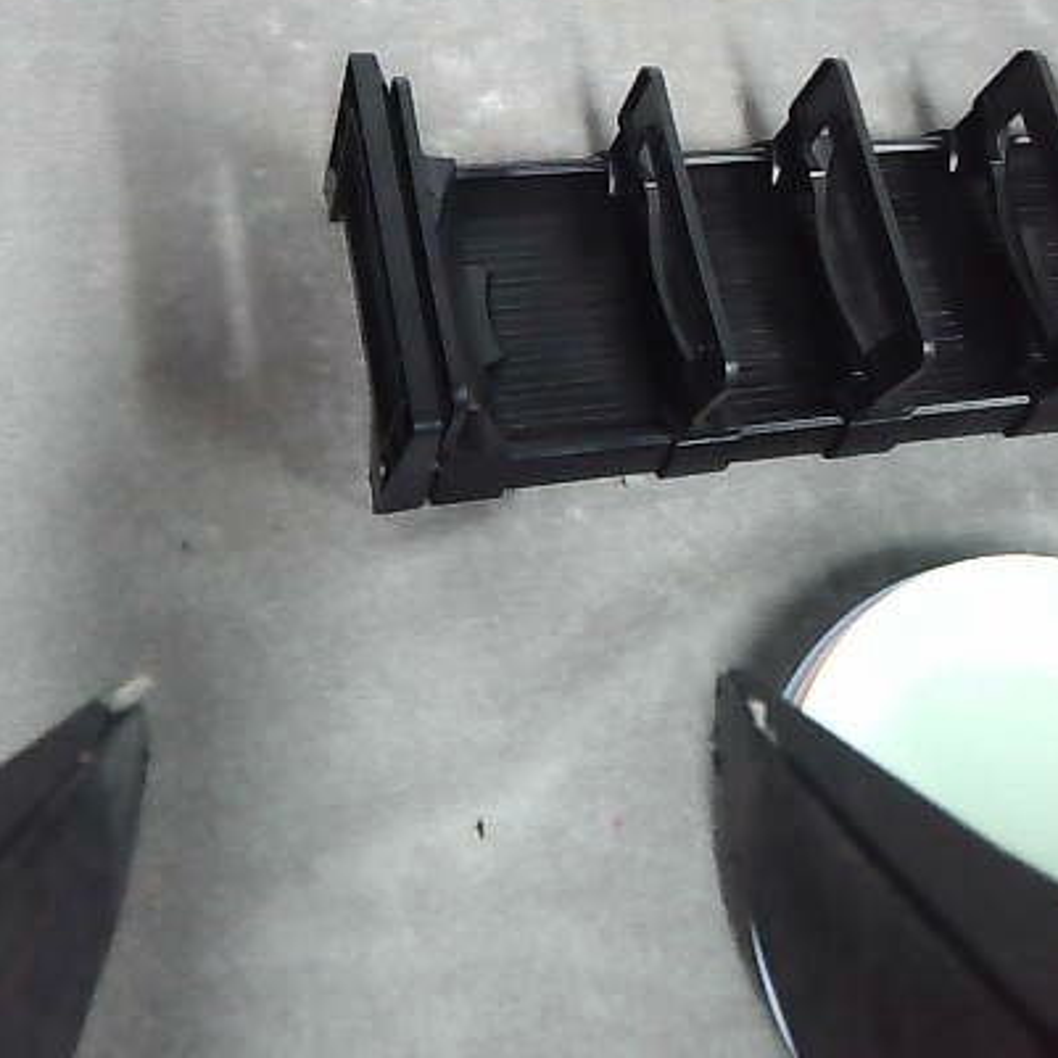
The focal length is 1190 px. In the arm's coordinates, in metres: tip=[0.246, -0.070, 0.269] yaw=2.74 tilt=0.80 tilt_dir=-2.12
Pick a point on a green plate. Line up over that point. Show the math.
Green plate: at (1051, 716)
Going straight down, the gripper lands at: (308, 883)
Offset right in the picture ≈ 0.246 m
Offset up in the picture ≈ 0.055 m
Picture right, in the arm's axes = (cos(yaw), sin(yaw)) = (cos(2.74), sin(2.74)) = (-0.920, 0.391)
Picture up, in the arm's axes = (-sin(yaw), cos(yaw)) = (-0.391, -0.920)
Move = offset right · picture right + offset up · picture up = 0.246 · (-0.920, 0.391) + 0.055 · (-0.391, -0.920) = (-0.248, 0.046) m
Goal = tip + move = (0.246, -0.070) + (-0.248, 0.046) = (-0.002, -0.024) m
Length of the move = √((-0.248)² + 0.046²) = 0.252 m
Lined up before moving (within 0.02 m)? 0.252 ≥ 0.02, so no
